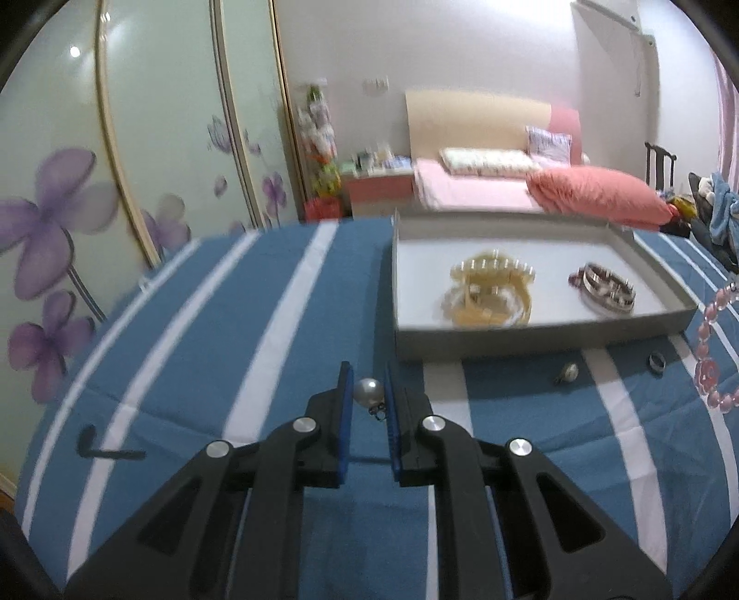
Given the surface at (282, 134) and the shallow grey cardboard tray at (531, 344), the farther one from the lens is the surface at (282, 134).
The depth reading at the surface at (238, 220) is 128 cm.
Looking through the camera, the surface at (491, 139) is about 173 cm away.
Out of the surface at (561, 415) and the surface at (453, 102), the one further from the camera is the surface at (453, 102).
